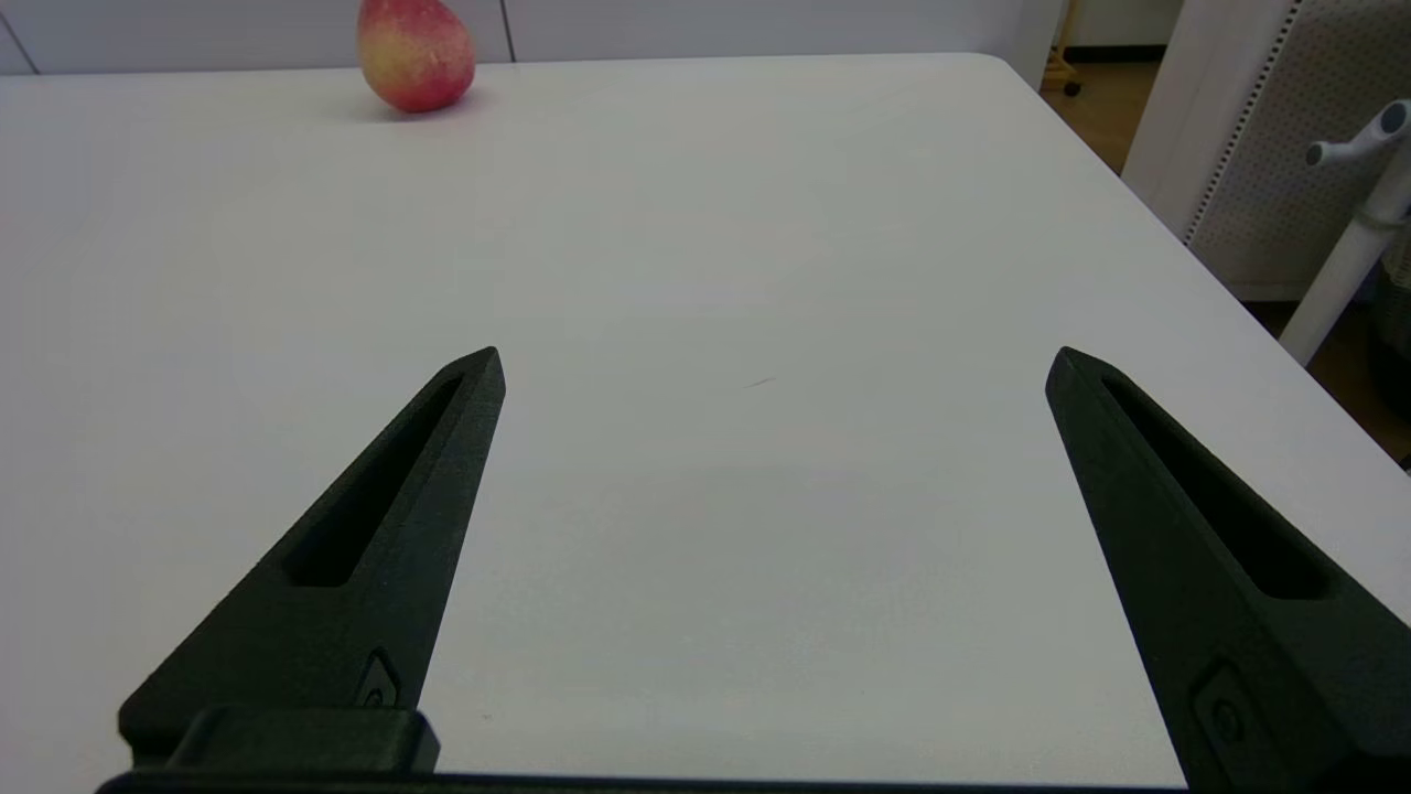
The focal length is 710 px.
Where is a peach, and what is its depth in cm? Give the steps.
Position in the image: (416, 53)
Edges: (358, 56), (474, 56)
Apparent span = 474 - 358 = 116 px
Actual span ~ 7.9 cm
Depth = focal length * actual span / apparent span = 710 * 7.9 / 116 = 48.4 cm
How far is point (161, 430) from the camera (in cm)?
29.1
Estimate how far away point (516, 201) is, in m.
0.434
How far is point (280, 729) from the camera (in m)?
0.065
